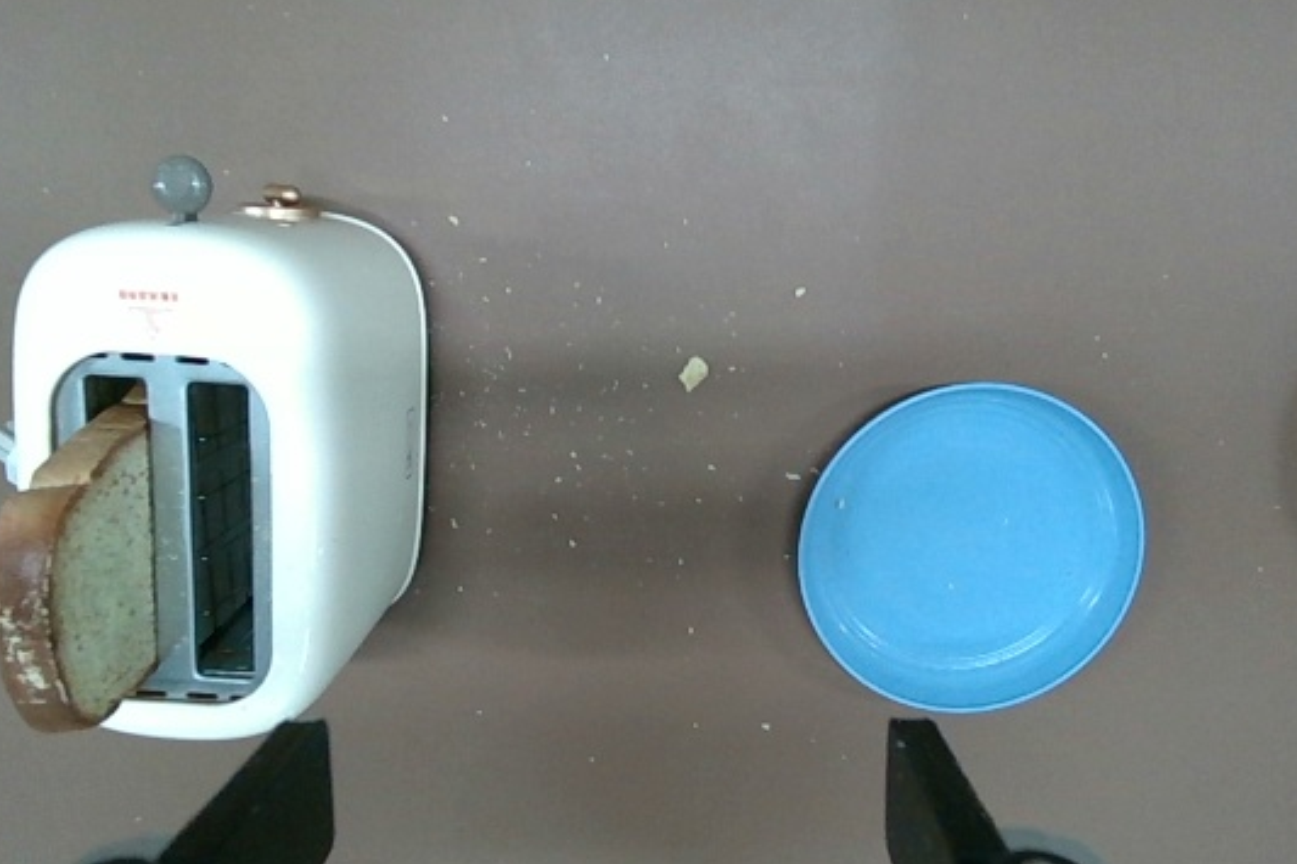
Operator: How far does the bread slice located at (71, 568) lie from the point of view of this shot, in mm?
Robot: Approximately 327 millimeters.
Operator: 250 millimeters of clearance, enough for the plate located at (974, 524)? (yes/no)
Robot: yes
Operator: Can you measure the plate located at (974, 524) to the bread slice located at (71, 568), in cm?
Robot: Best guess: 44.4 centimeters.
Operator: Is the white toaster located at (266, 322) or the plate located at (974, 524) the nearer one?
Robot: It's the white toaster.
